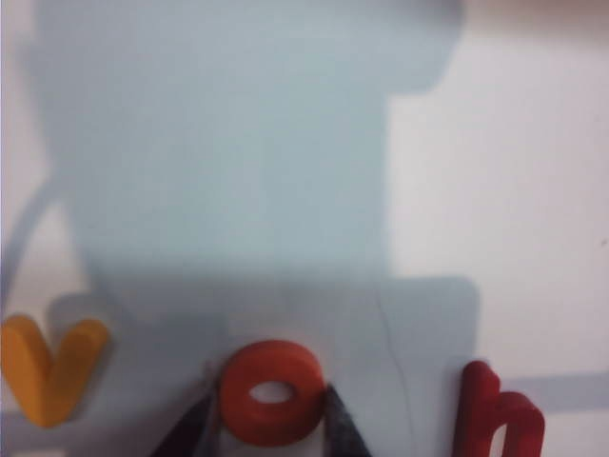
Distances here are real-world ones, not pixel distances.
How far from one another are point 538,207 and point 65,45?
0.332 ft

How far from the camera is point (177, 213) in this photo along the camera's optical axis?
0.089m

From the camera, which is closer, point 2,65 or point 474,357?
point 2,65

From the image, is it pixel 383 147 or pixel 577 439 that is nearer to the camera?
pixel 383 147

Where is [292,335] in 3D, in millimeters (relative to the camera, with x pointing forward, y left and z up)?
(97, 4, -24)

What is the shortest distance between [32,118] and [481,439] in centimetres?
11.9

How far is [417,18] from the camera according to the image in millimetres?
85

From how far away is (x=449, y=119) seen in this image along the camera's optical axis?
90mm

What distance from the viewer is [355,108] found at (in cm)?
8.8

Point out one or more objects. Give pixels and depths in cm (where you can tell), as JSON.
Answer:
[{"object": "yellow angular letter", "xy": [48, 367], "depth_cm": 9.2}, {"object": "small orange-red plastic ring letter", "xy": [274, 392]}]

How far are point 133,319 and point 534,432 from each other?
0.097 meters

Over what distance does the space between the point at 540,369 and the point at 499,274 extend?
28 mm

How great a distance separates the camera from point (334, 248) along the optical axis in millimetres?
94

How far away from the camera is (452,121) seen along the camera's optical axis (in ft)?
0.296

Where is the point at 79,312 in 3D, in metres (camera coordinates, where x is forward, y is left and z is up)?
(0.091, 0.048, -0.018)

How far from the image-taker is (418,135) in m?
0.090

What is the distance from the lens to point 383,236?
0.309 feet

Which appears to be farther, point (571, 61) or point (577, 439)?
point (577, 439)
